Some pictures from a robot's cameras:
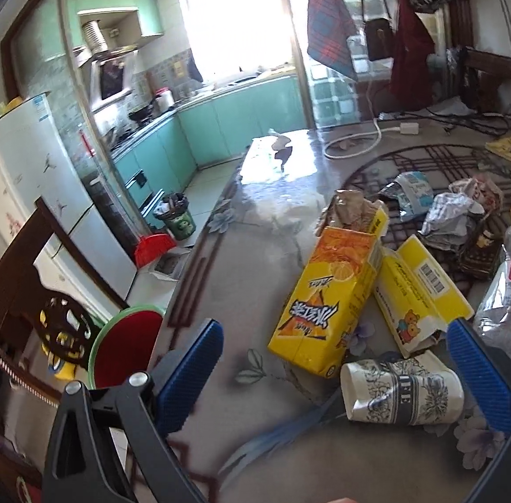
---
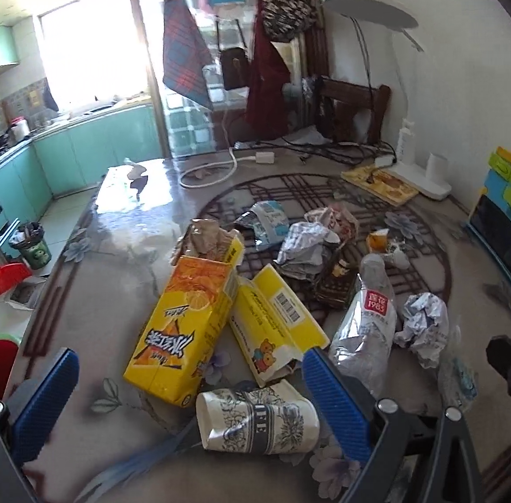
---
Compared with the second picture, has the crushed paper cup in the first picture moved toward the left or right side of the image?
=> right
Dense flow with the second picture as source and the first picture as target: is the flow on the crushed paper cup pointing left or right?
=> right
